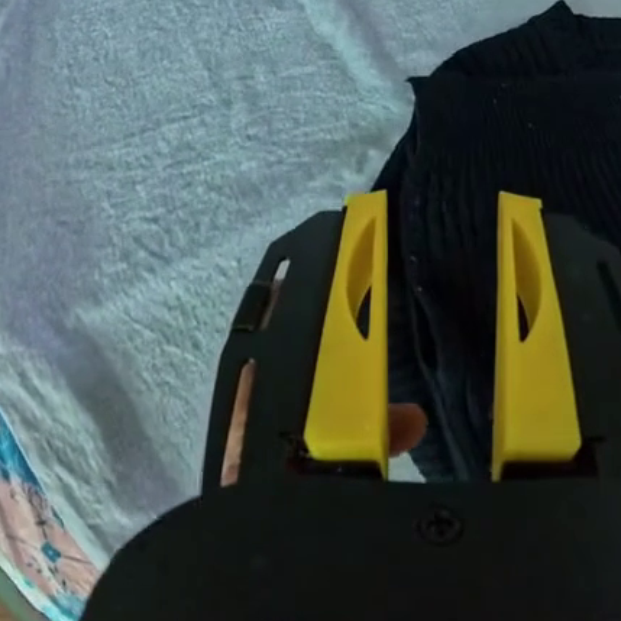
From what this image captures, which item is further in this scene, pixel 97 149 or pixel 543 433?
pixel 97 149

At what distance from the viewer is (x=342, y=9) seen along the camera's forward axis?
21.1 cm

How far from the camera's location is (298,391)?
7.9 cm

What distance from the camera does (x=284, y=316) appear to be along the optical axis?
9.1cm

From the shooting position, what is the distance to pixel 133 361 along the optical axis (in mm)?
216

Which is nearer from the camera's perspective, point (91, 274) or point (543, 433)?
point (543, 433)

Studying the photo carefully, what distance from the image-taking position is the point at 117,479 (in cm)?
20.6

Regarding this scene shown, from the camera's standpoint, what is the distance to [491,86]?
0.189 meters

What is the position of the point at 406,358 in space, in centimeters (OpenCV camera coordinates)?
(4.3, 2.3, 18.7)

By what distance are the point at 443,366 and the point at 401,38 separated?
0.639 feet

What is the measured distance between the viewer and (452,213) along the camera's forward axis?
186 millimetres

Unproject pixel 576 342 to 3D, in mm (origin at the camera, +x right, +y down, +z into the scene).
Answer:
(51, 9, 70)

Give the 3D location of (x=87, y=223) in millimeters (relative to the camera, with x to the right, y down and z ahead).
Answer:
(-127, -40, 216)

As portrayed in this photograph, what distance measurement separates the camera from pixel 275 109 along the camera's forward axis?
0.214 metres

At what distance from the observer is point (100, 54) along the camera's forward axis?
21.9 cm

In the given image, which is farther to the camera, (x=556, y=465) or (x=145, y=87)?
(x=145, y=87)

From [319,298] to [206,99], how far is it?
18.0 cm

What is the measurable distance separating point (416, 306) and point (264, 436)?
0.126 meters

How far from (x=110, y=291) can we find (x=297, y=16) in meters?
0.193

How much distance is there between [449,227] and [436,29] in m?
0.139

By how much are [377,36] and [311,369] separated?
0.722ft
